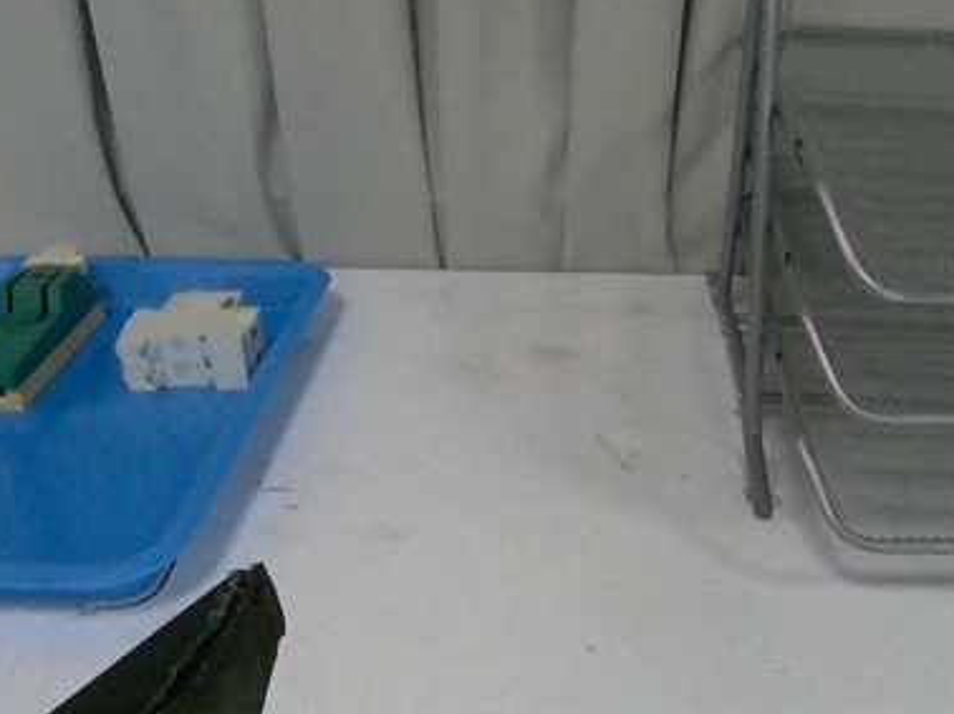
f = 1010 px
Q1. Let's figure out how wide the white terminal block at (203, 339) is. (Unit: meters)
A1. The real width of the white terminal block at (203, 339) is roughly 0.084 m.

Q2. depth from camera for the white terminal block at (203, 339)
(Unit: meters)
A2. From the lens, the white terminal block at (203, 339) is about 0.603 m away.

